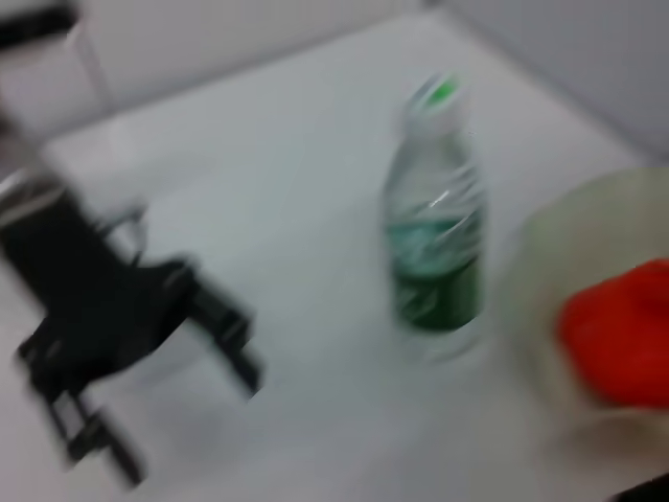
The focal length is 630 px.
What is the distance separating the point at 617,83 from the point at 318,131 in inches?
10.65

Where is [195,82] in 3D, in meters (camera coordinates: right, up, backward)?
(-0.169, 0.197, -0.736)

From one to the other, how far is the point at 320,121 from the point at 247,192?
0.383 ft

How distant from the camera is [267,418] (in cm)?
40.1

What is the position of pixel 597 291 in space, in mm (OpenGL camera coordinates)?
(147, -22, -366)

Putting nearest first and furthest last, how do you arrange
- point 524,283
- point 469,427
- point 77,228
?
point 77,228 < point 469,427 < point 524,283

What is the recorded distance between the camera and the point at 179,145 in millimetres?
642

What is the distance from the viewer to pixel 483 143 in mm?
561

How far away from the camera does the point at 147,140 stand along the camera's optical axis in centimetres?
65.9

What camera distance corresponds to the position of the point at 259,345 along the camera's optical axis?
443 mm

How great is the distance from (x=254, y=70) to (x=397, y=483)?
0.518 meters

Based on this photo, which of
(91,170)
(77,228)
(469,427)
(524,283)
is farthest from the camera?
(91,170)

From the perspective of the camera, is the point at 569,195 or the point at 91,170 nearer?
the point at 569,195

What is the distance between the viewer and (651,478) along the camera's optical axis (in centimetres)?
33.7

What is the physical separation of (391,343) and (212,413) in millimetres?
125

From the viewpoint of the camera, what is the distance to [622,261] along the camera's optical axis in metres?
0.420

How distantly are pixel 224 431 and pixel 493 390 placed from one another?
170 millimetres

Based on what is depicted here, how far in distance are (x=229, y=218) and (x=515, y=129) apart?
0.265m

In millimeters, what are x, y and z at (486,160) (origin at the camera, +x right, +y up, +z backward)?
(124, 79, -544)

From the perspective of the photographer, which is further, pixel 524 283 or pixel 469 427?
pixel 524 283

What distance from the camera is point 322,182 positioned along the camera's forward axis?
561 mm

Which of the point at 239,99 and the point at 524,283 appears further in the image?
the point at 239,99

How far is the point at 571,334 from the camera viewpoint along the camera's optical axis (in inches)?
14.94
